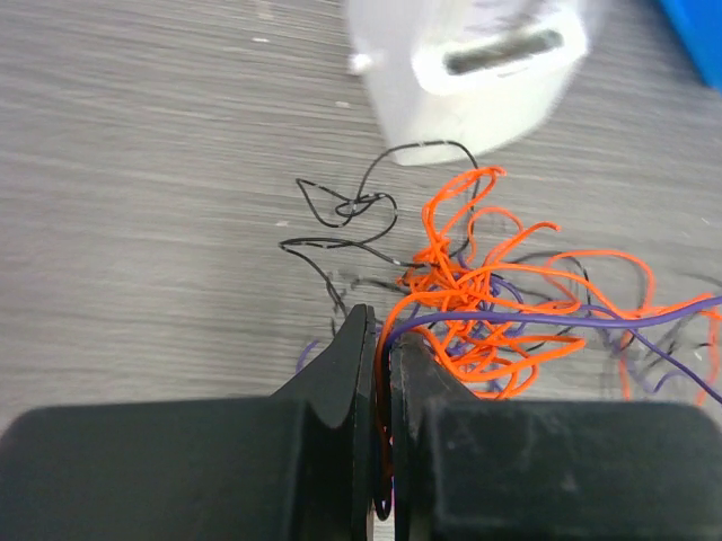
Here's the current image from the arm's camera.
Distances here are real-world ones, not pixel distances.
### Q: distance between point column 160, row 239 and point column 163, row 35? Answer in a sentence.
The segment joining point column 160, row 239 and point column 163, row 35 has a length of 109 mm.

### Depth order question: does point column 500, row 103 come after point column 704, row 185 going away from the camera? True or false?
false

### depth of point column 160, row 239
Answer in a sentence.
The distance between the lens and point column 160, row 239 is 246 mm.

